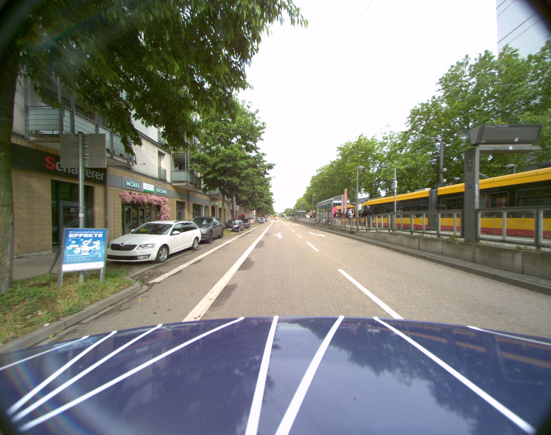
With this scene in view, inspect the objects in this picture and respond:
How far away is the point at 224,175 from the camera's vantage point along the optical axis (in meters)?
18.3

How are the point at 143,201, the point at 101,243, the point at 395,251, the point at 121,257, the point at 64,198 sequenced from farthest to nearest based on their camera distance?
1. the point at 143,201
2. the point at 64,198
3. the point at 395,251
4. the point at 121,257
5. the point at 101,243

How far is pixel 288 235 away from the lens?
685 inches

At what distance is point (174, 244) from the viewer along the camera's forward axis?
7.67 m

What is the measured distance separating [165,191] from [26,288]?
12.0 metres

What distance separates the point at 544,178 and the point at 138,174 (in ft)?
68.0

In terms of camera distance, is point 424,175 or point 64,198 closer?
point 64,198

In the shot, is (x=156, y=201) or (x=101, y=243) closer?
(x=101, y=243)

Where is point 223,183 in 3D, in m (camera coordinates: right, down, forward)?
(-5.00, -3.44, 18.36)

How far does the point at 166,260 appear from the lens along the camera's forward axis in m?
7.11

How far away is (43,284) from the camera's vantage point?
4504mm

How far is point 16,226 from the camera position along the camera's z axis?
667 centimetres

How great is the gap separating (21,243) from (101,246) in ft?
18.7

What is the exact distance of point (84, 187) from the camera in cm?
904

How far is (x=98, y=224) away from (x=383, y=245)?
14081mm

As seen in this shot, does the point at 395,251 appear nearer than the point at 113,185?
Yes

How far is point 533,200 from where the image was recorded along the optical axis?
846cm

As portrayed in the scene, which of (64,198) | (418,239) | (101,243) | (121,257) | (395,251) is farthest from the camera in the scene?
(64,198)

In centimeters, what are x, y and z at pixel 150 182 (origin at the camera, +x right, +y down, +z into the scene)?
(-895, -265, 1375)

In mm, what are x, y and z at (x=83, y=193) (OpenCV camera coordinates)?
(-9356, -1274, 9392)

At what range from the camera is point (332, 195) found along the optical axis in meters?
63.9

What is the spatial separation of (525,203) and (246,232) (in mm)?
19755

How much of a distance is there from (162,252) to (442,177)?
1299 inches
